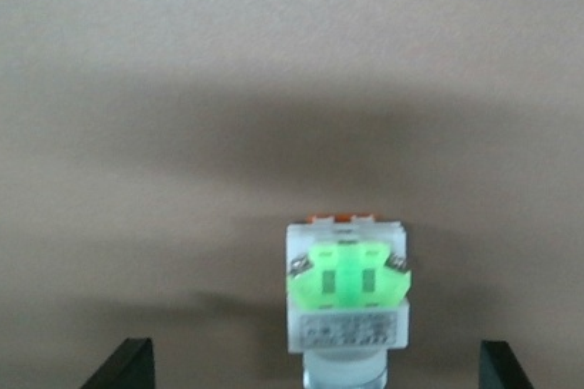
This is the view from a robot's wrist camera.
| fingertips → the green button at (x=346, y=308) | 0.6 inches |
